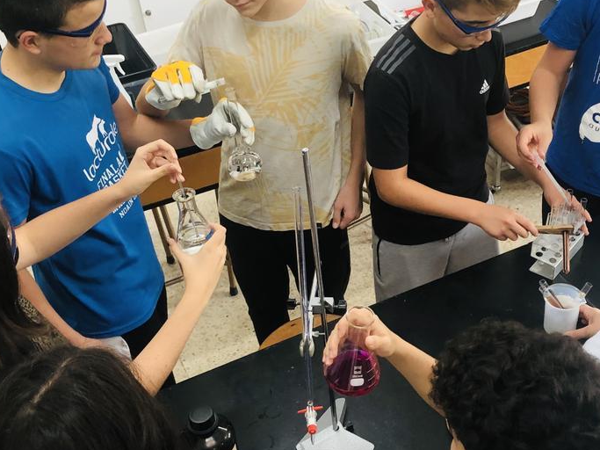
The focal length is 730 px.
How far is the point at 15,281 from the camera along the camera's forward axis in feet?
3.95

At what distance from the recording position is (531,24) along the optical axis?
296 cm

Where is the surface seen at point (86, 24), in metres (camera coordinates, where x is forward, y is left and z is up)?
(1.55, 0.44, 0.41)

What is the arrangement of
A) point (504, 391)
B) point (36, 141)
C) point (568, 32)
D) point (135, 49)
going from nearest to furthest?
point (504, 391) → point (36, 141) → point (568, 32) → point (135, 49)

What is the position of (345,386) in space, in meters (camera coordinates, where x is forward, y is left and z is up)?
(1.38, -0.09, -0.31)

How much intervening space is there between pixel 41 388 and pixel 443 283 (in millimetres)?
1053

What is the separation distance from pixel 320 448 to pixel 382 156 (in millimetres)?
701

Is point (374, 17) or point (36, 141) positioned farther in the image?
point (374, 17)

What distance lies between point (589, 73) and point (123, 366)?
1479mm

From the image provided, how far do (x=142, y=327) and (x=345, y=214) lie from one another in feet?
2.01

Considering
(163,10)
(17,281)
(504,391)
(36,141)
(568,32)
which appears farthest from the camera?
(163,10)

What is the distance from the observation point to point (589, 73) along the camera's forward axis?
1898 millimetres

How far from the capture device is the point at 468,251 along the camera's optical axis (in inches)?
79.3

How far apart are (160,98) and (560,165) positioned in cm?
114

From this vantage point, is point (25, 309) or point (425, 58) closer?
point (25, 309)

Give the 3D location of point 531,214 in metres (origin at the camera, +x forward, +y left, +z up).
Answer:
(3.36, -1.10, 0.05)

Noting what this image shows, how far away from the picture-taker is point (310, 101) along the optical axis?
6.12 ft

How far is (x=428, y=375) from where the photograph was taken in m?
1.30

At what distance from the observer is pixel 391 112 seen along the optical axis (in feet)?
5.50

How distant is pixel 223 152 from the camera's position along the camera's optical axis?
198 centimetres

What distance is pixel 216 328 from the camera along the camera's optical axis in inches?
118

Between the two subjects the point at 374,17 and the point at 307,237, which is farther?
the point at 374,17

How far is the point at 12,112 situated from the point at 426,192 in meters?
0.92
